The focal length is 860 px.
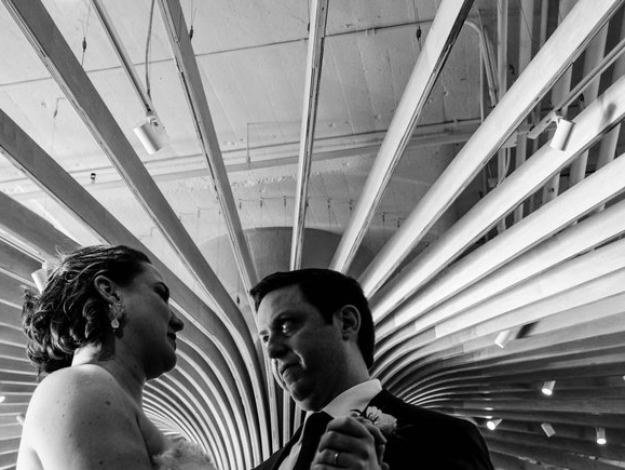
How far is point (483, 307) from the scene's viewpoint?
25.8 feet

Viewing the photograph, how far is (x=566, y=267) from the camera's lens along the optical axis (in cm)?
685

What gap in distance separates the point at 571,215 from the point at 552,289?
138 cm

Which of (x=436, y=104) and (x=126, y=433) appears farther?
(x=436, y=104)

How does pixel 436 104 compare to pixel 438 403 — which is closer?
pixel 436 104

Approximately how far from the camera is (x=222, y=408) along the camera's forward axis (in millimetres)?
9454

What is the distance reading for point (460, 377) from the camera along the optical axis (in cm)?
978

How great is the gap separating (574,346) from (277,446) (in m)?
3.16

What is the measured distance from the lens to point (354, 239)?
23.7 ft

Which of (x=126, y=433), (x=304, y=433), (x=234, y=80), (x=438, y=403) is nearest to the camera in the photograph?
(x=126, y=433)

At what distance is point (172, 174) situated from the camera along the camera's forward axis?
31.3ft

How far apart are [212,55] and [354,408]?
6.41 m

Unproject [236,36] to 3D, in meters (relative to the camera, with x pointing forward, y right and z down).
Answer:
(7.92, -0.70, -1.84)

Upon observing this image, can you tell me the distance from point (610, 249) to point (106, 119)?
3772 mm

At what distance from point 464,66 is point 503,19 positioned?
2001 millimetres

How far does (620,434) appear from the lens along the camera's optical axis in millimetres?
13237

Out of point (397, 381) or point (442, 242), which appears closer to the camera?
point (442, 242)

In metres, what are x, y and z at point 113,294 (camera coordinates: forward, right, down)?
(2.08, -0.48, 0.14)

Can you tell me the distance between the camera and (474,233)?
636 cm

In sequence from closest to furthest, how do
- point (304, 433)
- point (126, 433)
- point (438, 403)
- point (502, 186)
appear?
1. point (126, 433)
2. point (304, 433)
3. point (502, 186)
4. point (438, 403)

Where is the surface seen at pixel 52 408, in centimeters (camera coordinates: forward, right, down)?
(167, -51, 34)

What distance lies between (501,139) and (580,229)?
4.56 ft

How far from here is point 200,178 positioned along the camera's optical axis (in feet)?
32.6
